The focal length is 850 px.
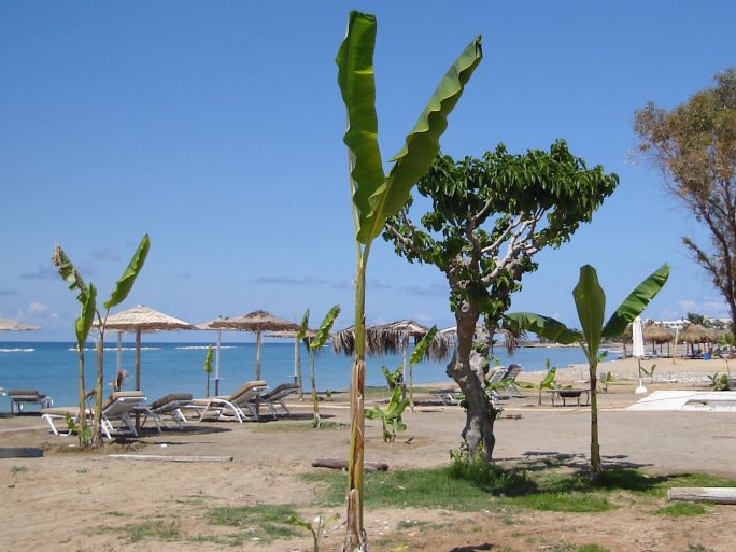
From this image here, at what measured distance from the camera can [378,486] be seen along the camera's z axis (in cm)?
845

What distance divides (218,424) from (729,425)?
9.11 meters

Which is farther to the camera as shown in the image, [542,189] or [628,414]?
[628,414]

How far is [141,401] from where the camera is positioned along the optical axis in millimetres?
13559

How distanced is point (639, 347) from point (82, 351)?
1598cm

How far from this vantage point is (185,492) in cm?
837

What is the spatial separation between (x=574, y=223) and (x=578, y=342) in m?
1.34

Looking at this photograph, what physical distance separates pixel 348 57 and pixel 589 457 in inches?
293

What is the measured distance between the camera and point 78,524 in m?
6.74

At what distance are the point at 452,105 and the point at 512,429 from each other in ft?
34.6

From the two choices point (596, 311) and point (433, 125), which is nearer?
point (433, 125)

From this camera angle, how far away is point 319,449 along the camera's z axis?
39.2ft

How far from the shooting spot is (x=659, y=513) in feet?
22.7

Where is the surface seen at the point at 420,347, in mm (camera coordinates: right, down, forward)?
(823, 1118, 13305)

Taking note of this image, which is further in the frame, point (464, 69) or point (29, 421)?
point (29, 421)

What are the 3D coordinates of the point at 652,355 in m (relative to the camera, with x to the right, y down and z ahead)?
(20.35, 5.69, 59.74)

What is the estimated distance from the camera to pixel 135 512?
23.8 feet

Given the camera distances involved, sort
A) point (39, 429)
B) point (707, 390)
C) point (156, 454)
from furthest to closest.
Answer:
point (707, 390) → point (39, 429) → point (156, 454)

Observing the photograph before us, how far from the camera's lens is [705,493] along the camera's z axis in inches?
282

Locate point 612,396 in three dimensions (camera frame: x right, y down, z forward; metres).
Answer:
(6.54, 3.22, 22.35)

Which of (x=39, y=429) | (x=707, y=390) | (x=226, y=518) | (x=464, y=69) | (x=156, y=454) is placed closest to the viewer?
(x=464, y=69)

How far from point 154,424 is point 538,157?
10.6 m

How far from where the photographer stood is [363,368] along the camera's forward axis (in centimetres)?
467
